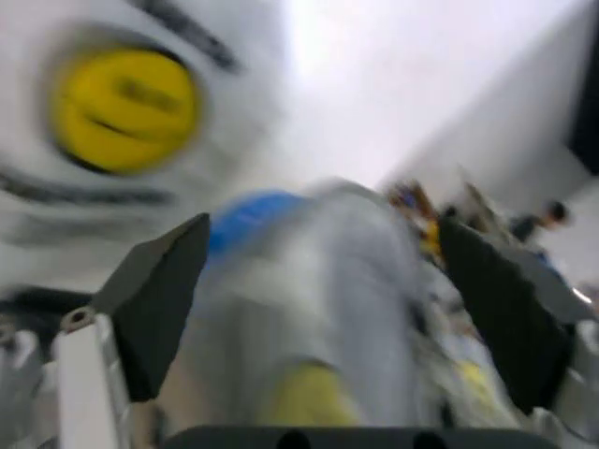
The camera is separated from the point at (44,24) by 22.1 cm.
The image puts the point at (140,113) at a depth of 26.6 cm.
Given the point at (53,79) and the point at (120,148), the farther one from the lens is the point at (120,148).
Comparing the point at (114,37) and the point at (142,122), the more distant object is the point at (142,122).
